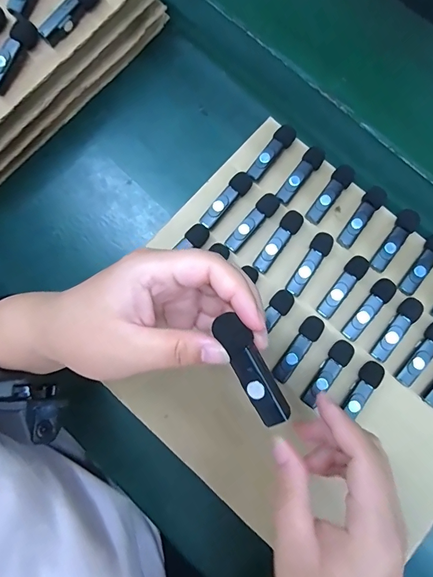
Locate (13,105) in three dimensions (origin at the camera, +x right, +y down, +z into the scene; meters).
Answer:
(-0.177, -0.161, 0.333)

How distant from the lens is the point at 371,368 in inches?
12.77

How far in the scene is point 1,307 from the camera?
10.33 inches

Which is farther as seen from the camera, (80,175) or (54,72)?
(80,175)

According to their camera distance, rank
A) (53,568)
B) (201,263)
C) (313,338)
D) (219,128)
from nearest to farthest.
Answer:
1. (201,263)
2. (53,568)
3. (313,338)
4. (219,128)

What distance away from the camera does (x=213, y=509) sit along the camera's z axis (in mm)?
318

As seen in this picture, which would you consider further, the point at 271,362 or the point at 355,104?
the point at 355,104

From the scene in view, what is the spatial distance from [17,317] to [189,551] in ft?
0.749

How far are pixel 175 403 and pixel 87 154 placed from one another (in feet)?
0.861

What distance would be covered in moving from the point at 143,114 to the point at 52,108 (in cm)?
8.6

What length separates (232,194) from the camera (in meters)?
0.349

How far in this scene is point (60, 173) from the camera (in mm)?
390

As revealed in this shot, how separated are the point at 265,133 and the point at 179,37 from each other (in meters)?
0.142

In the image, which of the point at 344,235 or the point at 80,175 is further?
the point at 80,175

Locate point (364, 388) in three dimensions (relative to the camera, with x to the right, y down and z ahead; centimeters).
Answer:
(13.0, 8.6, 32.3)

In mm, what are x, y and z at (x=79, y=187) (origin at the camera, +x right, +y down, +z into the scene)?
(-137, -103, 385)

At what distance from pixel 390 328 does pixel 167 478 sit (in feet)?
0.768

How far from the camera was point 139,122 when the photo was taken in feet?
1.250

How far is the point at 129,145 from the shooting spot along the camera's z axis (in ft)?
1.248

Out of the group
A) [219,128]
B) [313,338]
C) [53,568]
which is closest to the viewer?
[53,568]

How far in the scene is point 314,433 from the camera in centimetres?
24.1

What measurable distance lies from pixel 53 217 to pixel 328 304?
281 millimetres

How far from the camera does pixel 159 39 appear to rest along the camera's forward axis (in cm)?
39.0
